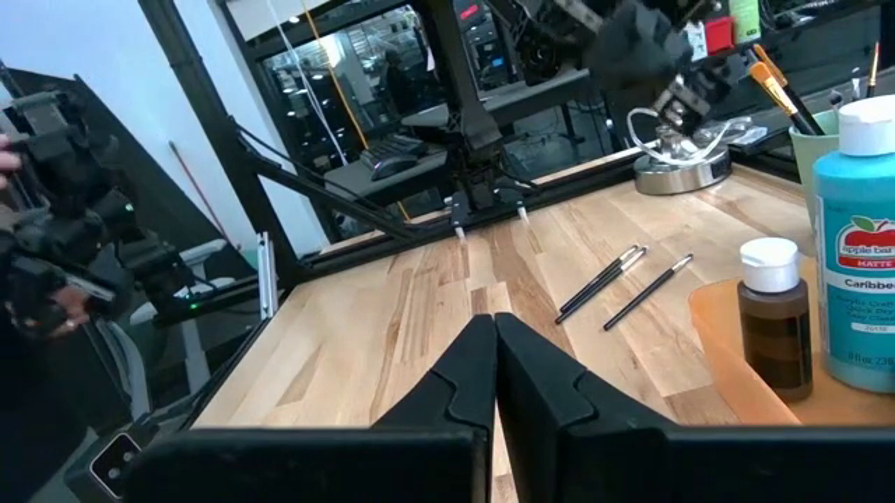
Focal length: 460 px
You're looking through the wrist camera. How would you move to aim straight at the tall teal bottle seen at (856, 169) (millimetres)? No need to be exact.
183 mm right; 16 mm up.

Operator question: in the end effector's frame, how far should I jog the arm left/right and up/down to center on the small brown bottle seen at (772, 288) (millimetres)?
162 mm right; 50 mm down.

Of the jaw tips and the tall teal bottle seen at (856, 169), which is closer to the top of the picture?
The tall teal bottle seen at (856, 169).

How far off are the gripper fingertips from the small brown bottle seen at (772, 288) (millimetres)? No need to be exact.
213 mm.

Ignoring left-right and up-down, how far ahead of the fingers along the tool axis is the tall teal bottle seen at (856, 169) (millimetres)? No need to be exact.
123 mm.

